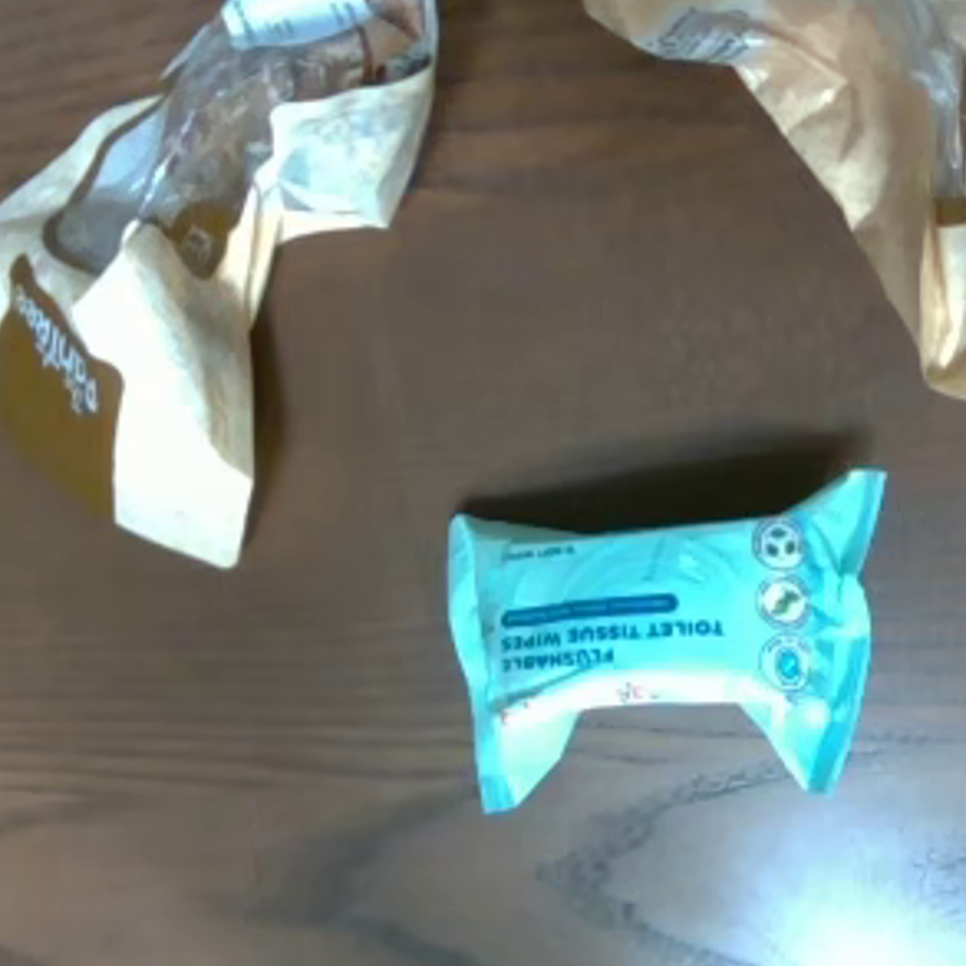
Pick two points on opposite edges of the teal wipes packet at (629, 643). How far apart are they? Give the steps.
Actual size ≈ 11.2 cm
Edge pixels: (458, 654), (870, 629)
Size in pixels = √((870 - 458)² + (654 - 629)²) = 413 px
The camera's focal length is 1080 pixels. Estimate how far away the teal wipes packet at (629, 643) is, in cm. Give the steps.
Distance from the camera = focal length · actual size / size in pixels = 1080 · 11.2 / 413 = 29.3 cm
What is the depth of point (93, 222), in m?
0.334
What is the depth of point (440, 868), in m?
0.347
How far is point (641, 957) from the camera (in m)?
0.330
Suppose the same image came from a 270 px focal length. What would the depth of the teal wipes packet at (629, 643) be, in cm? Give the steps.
Distance from the camera = focal length · actual size / size in pixels = 270 · 11.2 / 413 = 7.3 cm
